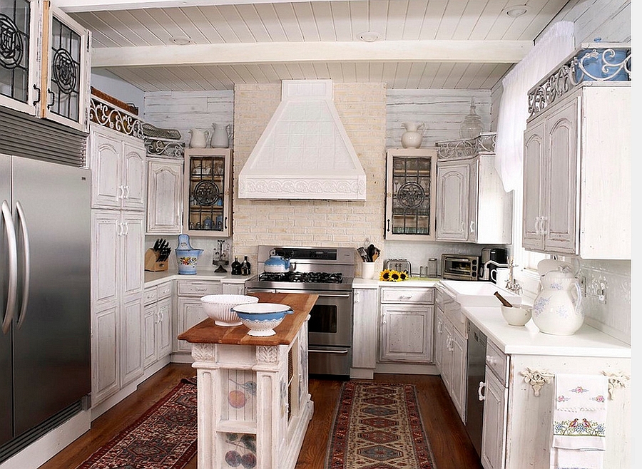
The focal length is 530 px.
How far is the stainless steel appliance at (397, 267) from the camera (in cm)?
571.5
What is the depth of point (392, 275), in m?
5.320
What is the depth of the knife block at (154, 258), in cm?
585.5
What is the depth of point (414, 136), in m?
5.555
